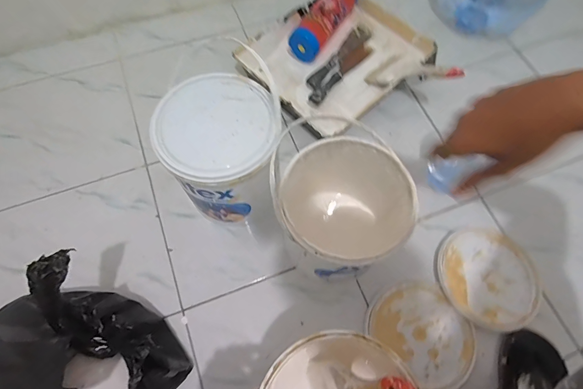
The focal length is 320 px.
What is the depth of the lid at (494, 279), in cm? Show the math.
Edges: (435, 279), (539, 279)
Physical span: about 18.5 cm
Span in pixels = 539 - 435 = 104 px
Depth = focal length * physical span / span in pixels = 320 * 18.5 / 104 = 56.9 cm
